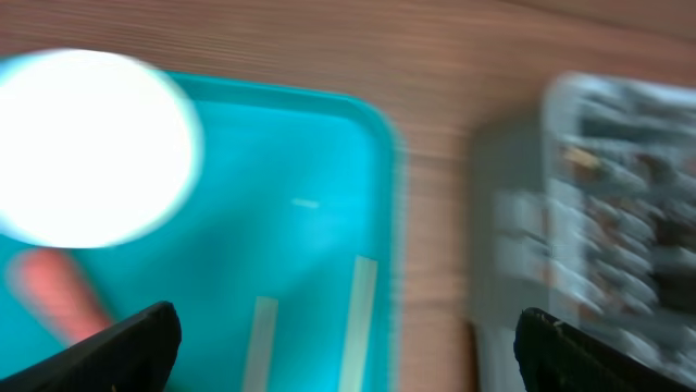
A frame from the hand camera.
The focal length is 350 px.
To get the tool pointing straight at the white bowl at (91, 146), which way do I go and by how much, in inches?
Approximately 6.1in left and 0.2in up.

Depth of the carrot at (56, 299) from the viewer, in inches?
Its depth is about 8.5in.

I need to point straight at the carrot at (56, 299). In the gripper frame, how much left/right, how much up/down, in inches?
The gripper should go 7.1in left and 3.2in down.

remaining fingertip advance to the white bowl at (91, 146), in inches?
5.2in from the fingertips.

